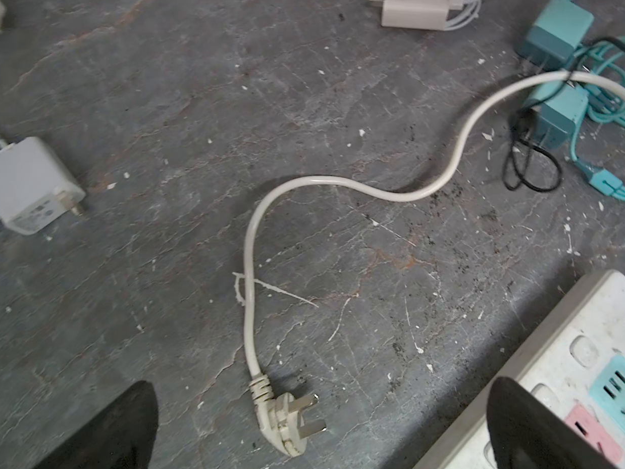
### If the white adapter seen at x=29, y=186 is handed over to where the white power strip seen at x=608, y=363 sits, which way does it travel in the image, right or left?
Right

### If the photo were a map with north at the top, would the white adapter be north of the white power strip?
Yes

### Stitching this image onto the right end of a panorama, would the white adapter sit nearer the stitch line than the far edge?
Yes

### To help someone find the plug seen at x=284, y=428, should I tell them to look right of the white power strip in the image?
No

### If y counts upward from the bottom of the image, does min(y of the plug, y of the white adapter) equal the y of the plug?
Yes

